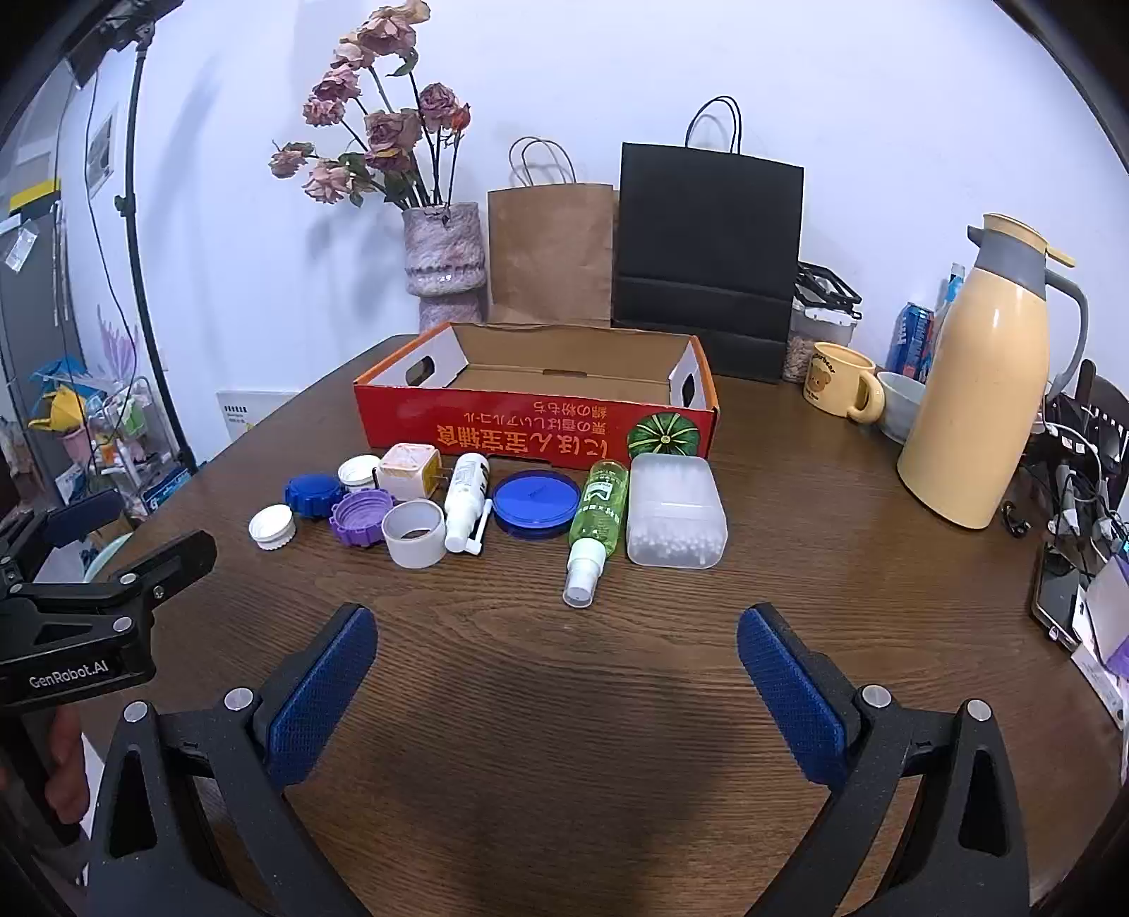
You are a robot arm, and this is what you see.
Is the mug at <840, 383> lost if only the right half of the frame is kept?
no

If the mug tows the small white bottle at <464, 501> behind it, which way is the pair heading in the image, right or left?
right

If the two objects were slid sideways until they lined up along the camera's line of sight, which would be blocked from view, the green bottle at <598, 520> or the mug?
the mug

A shout from the camera bounces off each object. Which of the mug or the green bottle at <598, 520> sends its echo back quicker?
the green bottle

